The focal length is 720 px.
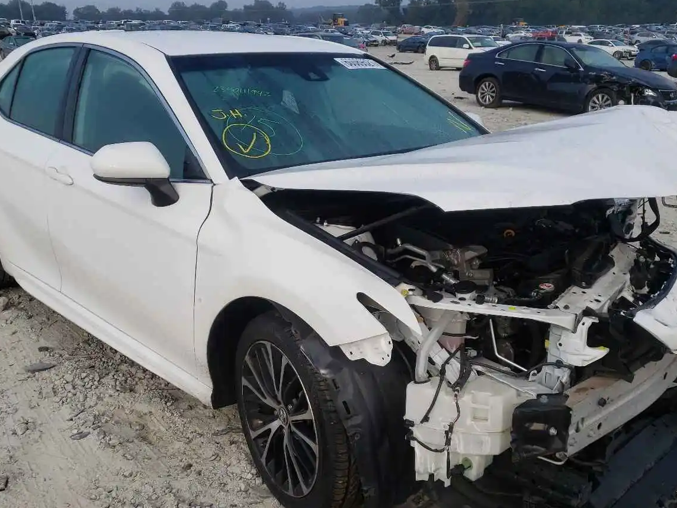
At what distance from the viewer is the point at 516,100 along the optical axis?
607 inches

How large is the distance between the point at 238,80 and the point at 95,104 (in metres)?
0.78

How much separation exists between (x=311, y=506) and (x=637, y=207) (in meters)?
2.00

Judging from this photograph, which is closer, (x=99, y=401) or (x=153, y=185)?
(x=153, y=185)

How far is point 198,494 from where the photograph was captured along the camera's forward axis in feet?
9.69

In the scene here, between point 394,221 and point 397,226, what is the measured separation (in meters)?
0.02

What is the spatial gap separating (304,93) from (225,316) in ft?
4.01

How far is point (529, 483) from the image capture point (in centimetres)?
246

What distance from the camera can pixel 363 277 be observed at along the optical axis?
241 centimetres

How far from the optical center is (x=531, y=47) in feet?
50.2

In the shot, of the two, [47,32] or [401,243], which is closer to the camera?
[401,243]

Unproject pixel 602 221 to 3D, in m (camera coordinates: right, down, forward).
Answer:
(1.18, -0.14, 3.22)

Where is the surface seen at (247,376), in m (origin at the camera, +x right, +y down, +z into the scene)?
(-0.36, 0.49, 2.86)

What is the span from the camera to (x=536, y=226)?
306 centimetres

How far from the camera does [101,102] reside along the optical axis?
11.6 ft

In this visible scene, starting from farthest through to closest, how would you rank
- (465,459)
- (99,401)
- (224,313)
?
(99,401), (224,313), (465,459)

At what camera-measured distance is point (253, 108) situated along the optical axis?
3234mm

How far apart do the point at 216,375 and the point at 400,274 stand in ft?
3.24

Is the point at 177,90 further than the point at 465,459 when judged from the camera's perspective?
Yes

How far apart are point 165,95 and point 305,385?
1.44 metres

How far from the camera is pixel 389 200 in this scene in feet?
9.31

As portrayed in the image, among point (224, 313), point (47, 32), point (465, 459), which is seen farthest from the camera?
point (47, 32)

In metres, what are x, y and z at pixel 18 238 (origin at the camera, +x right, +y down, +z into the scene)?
(-1.83, -0.09, 4.13)
